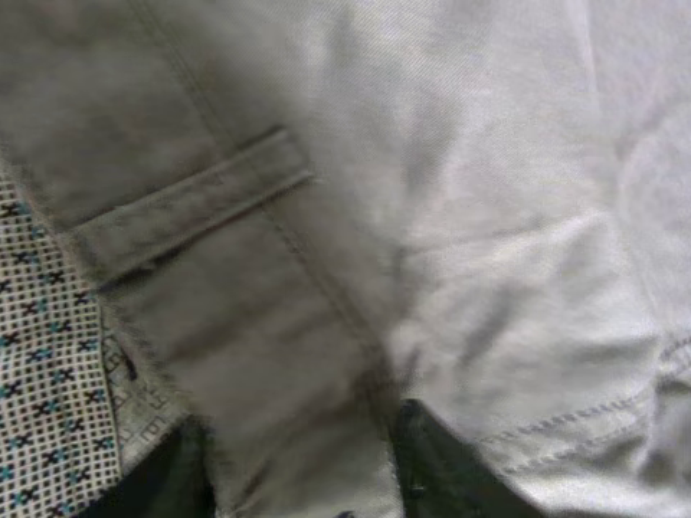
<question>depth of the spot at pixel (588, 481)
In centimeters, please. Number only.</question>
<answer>14.2</answer>
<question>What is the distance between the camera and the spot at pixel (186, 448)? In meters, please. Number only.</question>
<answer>0.070</answer>
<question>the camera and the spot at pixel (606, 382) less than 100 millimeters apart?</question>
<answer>No.</answer>
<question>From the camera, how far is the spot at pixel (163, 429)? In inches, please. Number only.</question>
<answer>3.7</answer>
